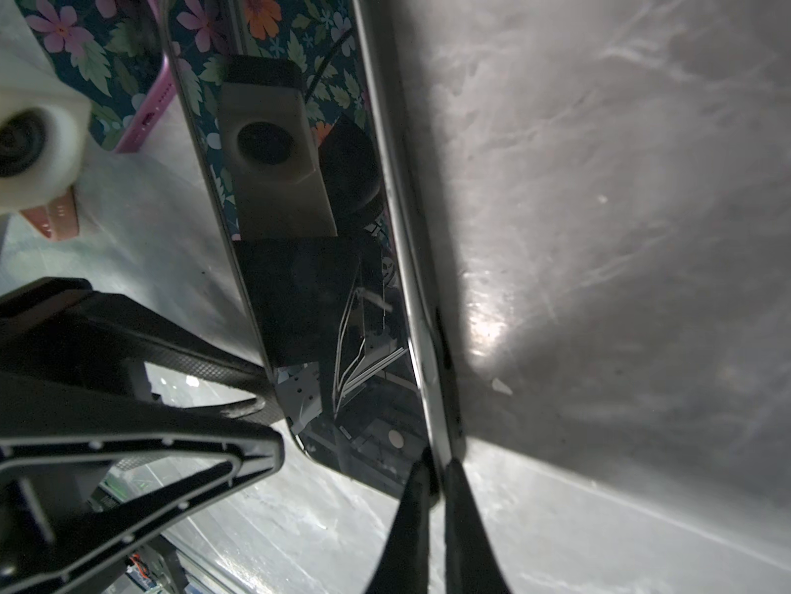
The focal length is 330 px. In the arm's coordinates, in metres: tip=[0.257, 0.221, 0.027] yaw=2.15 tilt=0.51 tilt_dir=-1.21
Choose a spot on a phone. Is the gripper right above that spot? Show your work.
Phone: at (98, 38)
Spot straight below the gripper: (447, 445)
Gap right in the image ≈ -0.130 m
Gap up in the image ≈ 0.114 m
Image right, in the arm's axes = (cos(yaw), sin(yaw)) = (cos(2.15), sin(2.15)) = (-0.547, 0.837)
Image up, in the arm's axes = (-sin(yaw), cos(yaw)) = (-0.837, -0.547)
Move = gap right × image right + gap up × image up = -0.130 × (-0.547, 0.837) + 0.114 × (-0.837, -0.547) = (-0.024, -0.171) m
Target = tip + move = (0.257, 0.221) + (-0.024, -0.171) = (0.233, 0.050) m
Distance to move = √((-0.024)² + (-0.171)²) = 0.173 m
Lined up (within 0.02 m)? 0.173 ≥ 0.02, so no
